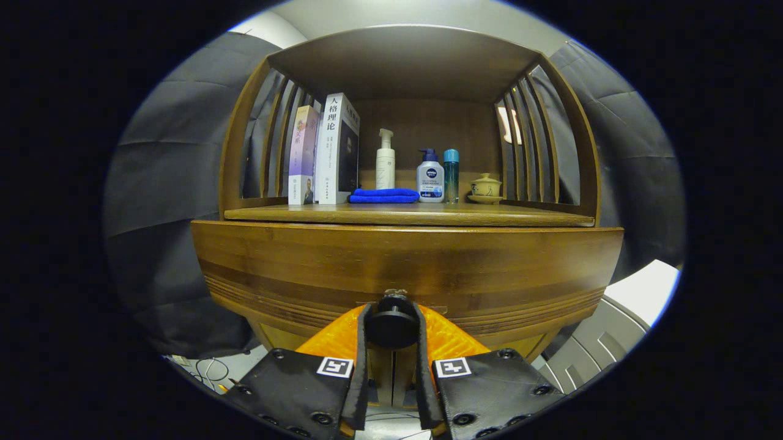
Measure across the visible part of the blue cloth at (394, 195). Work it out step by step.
True size ≈ 13.4 cm
Edges: (350, 195), (419, 195)
Size in pixels = 419 − 350 = 69 px
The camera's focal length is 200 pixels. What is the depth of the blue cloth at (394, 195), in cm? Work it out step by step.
Depth = focal length × true size ÷ size in pixels = 200 × 13.4 ÷ 69 = 38.8 cm
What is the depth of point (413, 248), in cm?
15.9
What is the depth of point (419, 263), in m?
0.16
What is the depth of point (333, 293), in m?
0.17
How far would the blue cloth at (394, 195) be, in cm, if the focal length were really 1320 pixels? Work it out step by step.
Depth = focal length × true size ÷ size in pixels = 1320 × 13.4 ÷ 69 = 256.3 cm
